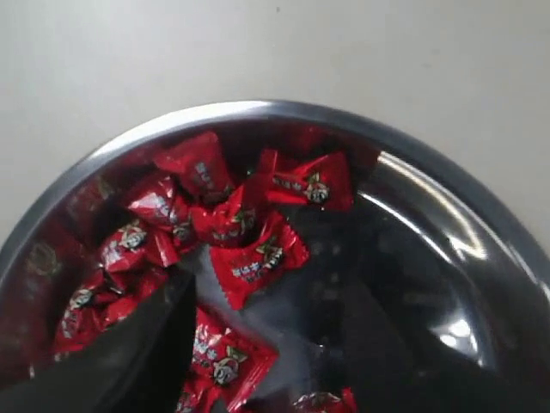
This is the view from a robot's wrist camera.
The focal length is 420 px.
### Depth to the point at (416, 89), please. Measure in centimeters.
approximately 19.2cm

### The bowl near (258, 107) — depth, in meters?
approximately 0.161m

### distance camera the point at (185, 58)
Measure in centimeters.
approximately 20.9cm

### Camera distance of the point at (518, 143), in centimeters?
approximately 18.3cm

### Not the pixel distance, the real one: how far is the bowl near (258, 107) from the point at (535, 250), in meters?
approximately 0.106m

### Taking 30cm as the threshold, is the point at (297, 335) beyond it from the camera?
no

